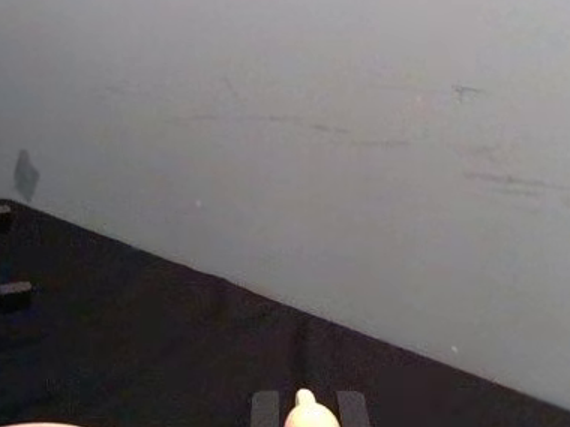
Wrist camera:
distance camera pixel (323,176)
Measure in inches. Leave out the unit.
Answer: 20.2
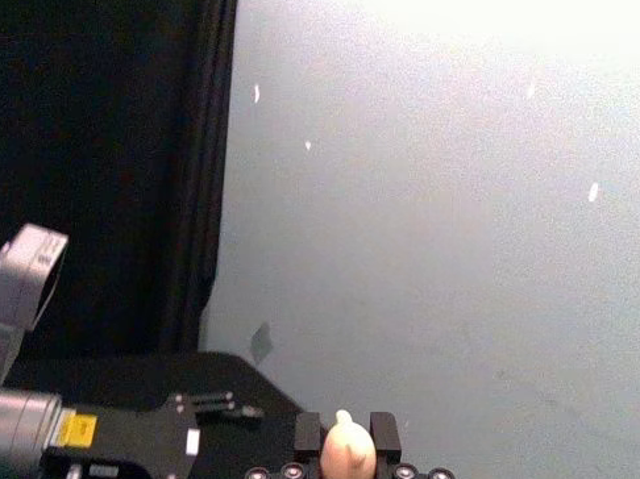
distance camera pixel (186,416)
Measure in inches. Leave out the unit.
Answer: 14.9
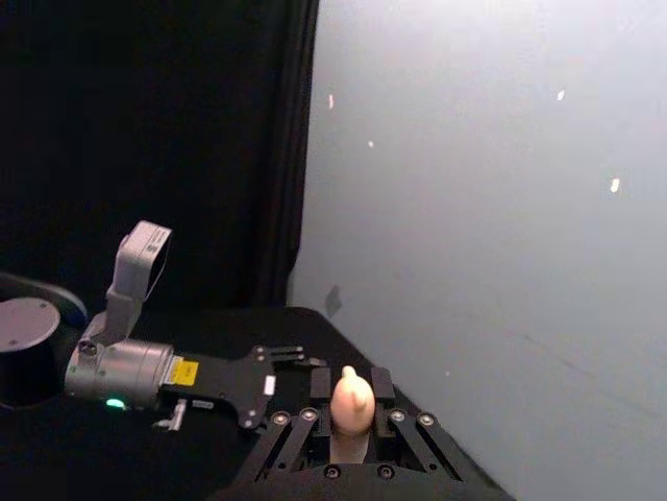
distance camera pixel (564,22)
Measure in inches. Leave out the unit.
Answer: 16.8
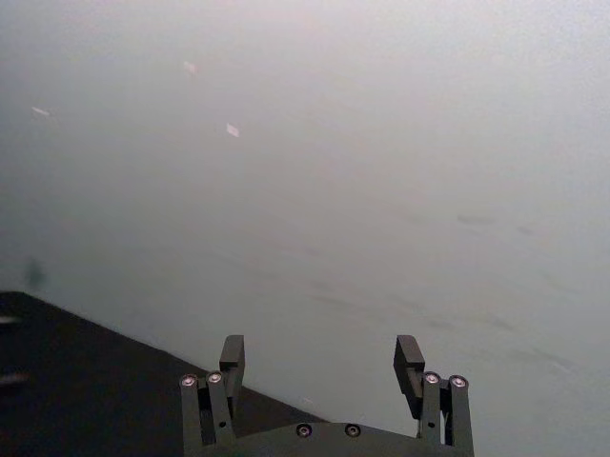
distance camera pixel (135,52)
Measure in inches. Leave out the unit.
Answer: 21.9
